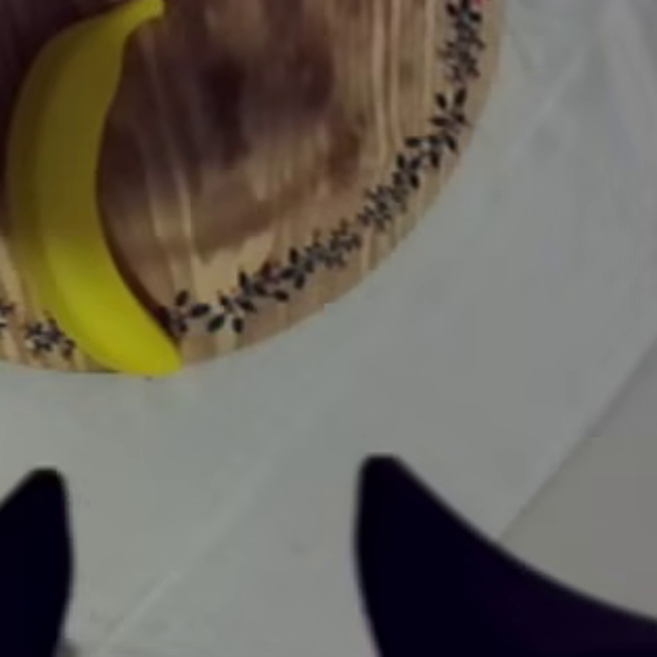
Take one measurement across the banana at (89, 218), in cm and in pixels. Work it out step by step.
Physical size: about 12.4 cm
Edges: (80, 22), (97, 363)
Size in pixels = sqrt((97 - 80)^2 + (363 - 22)^2) = 341 px
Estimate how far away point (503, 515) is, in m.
0.492
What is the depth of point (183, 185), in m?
0.315
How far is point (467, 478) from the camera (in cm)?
46.1
